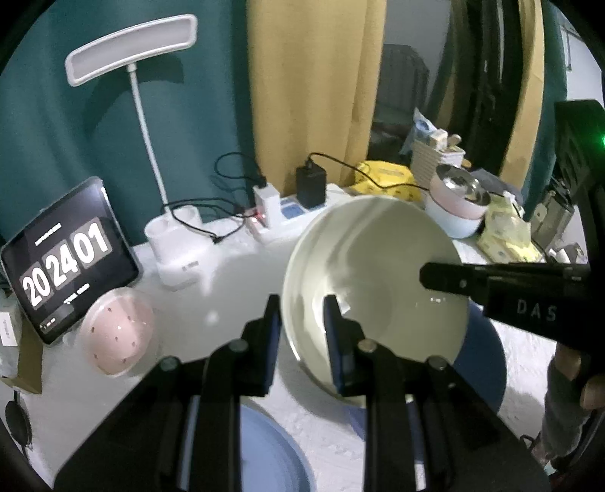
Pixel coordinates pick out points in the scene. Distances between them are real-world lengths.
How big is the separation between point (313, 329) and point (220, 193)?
0.32 meters

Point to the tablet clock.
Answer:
(68, 257)

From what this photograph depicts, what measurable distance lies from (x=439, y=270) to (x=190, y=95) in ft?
1.17

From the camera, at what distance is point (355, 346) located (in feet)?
0.26

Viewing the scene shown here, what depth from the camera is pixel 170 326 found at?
257mm

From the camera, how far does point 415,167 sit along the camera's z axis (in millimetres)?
465

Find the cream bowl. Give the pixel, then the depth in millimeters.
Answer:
(374, 280), 171 millimeters

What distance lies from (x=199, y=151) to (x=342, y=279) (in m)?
0.29

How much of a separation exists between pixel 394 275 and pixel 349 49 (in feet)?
1.07

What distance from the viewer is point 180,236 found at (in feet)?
1.01

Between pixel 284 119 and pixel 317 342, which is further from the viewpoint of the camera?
pixel 284 119

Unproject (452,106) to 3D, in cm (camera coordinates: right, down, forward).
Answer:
(77.2, -69.6, 83.3)

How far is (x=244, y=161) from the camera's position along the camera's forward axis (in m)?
0.39

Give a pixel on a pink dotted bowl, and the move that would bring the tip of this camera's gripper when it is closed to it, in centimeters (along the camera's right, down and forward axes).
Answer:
[117,337], offset (-25.2, 9.4, 9.5)

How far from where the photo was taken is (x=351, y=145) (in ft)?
1.33

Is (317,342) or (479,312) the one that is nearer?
(317,342)

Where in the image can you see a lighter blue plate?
(265, 447)

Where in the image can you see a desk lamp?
(132, 49)

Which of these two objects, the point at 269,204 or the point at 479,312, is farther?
the point at 269,204

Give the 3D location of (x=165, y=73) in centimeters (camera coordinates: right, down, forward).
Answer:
(-17.8, -22.4, 20.3)

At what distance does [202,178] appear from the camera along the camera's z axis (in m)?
0.34

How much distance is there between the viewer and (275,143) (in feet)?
1.12
